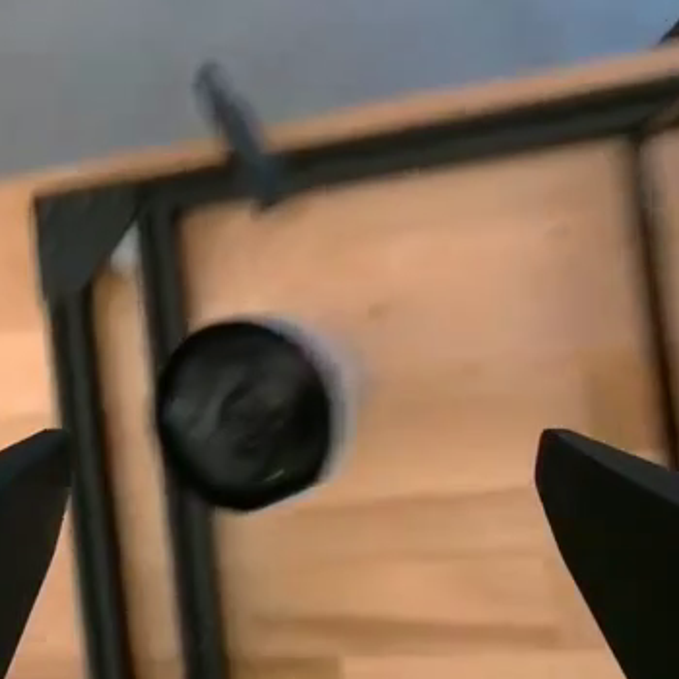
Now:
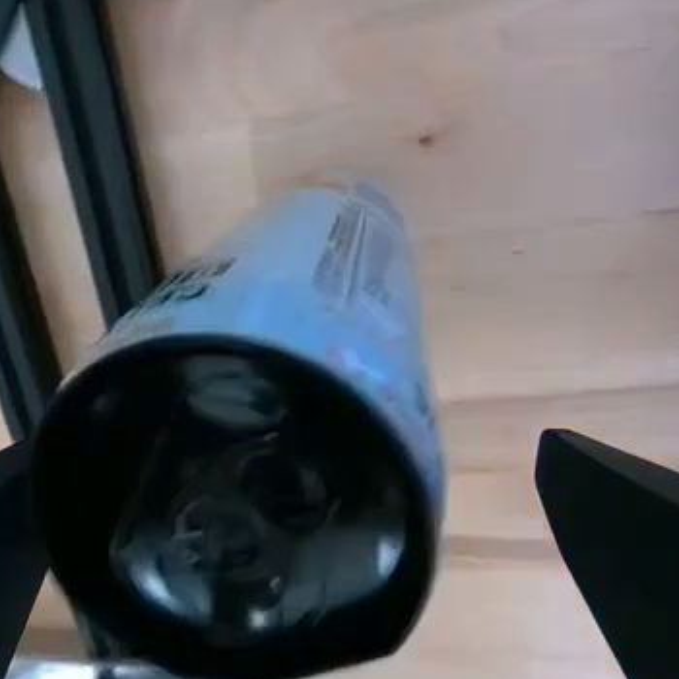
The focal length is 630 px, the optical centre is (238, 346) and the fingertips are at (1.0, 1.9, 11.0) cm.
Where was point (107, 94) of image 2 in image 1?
[174, 278]
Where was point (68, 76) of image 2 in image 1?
[155, 265]
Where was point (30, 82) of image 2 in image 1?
[125, 271]
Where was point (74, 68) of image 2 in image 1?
[159, 262]
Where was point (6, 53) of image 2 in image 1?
[114, 254]
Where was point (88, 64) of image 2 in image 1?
[167, 260]
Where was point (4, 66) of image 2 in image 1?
[111, 261]
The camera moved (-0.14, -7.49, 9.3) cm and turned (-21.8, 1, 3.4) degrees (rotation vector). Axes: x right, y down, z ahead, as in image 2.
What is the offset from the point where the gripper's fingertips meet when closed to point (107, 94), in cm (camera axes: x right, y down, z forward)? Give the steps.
Match in image 1: (174, 278)
Lens distortion: small
Corrected for the turn = (174, 278) rotated by (21.8, -1, -3.4) degrees = (142, 16)
Disparity in y = 16 - 94 = -78 px
Pixels from centre = 16 - 346 = -330 px
Depth = (focal length · move down - pixels from centre · move ahead) / disparity = (630 · (-7.49) - (-330) · 9.3) / (-78) = (-4718.7 - (-3069)) / (-78) = -1649.7 / (-78) = 21.2 cm
Right of the camera = (x - centre x) · depth / focal length = (107 - 238) · 21.2 / 630 = -4.4 cm
Down from the camera = (y - centre y) · depth / focal length = (94 - 346) · 21.2 / 630 = -8.5 cm
From the fingertips = (right, down, depth) - fingertips = (-4.4, -8.5, 21.2) - (1.0, 1.9, 11.0) = (-5.4, -10.4, 10.2) cm
Between the fingers? no
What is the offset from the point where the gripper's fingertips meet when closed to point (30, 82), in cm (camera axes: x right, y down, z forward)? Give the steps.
Match in image 1: (125, 271)
Lens distortion: small
Corrected for the turn = (125, 271) rotated by (21.8, -1, -3.4) degrees = (86, 11)
Disparity in y = 11 - 82 = -71 px
Pixels from centre = 11 - 346 = -335 px
Depth = (focal length · move down - pixels from centre · move ahead) / disparity = (630 · (-7.49) - (-335) · 9.3) / (-71) = (-4718.7 - (-3115.5)) / (-71) = -1603.2 / (-71) = 22.6 cm
Right of the camera = (x - centre x) · depth / focal length = (30 - 238) · 22.6 / 630 = -7.5 cm
Down from the camera = (y - centre y) · depth / focal length = (82 - 346) · 22.6 / 630 = -9.5 cm
From the fingertips = (right, down, depth) - fingertips = (-7.5, -9.5, 22.6) - (1.0, 1.9, 11.0) = (-8.5, -11.4, 11.6) cm
Between the fingers? no
